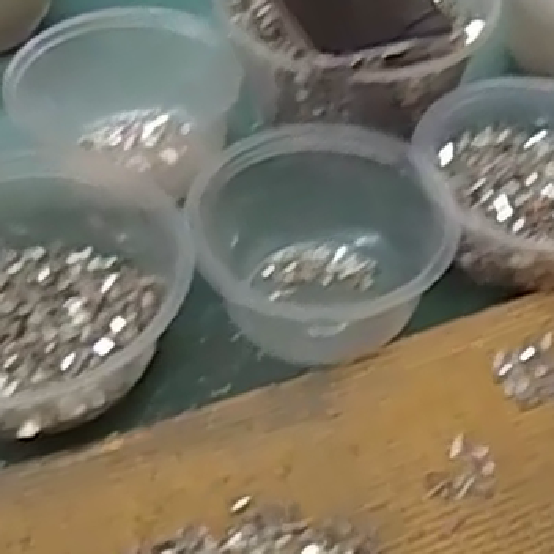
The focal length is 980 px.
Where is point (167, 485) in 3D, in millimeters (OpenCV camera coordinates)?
(-43, 82, 394)

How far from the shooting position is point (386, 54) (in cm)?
44.4

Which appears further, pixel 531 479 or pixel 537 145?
pixel 537 145

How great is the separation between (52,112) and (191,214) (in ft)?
0.738

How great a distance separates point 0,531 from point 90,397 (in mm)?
60

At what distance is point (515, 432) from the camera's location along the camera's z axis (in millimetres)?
403

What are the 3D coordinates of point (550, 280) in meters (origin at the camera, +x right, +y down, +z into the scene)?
(0.126, 0.002, 0.448)

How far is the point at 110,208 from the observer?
446mm

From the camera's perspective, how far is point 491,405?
414 mm

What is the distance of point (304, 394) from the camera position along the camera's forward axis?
425 mm

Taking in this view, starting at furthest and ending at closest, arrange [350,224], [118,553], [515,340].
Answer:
[350,224] > [515,340] > [118,553]

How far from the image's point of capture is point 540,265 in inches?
17.18

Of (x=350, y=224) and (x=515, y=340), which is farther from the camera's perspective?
(x=350, y=224)

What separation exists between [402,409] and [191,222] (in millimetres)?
119

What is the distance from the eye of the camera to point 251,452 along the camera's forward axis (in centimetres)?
40.5

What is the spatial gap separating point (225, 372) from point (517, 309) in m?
0.139

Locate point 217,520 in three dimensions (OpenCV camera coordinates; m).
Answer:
(-0.022, 0.093, 0.384)

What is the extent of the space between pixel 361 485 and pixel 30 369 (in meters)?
0.142

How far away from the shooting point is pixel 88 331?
0.426 metres

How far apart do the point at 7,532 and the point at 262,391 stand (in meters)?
0.116

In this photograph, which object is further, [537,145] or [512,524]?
[537,145]

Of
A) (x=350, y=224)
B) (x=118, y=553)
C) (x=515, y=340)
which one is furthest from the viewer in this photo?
(x=350, y=224)

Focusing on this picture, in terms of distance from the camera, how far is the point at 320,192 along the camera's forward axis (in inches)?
19.48
